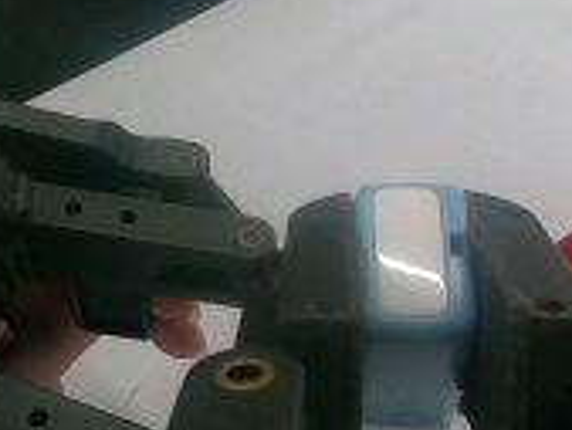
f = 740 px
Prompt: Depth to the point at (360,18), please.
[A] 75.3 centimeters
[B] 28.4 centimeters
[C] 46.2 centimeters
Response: C

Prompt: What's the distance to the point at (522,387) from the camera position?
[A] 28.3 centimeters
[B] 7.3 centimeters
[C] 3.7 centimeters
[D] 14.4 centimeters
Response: B

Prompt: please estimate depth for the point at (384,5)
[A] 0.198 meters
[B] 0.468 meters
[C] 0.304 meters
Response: B

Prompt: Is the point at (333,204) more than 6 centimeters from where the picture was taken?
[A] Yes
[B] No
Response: A

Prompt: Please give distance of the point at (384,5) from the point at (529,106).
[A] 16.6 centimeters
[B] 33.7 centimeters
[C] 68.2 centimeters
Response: A

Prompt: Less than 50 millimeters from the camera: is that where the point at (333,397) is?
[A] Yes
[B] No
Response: B

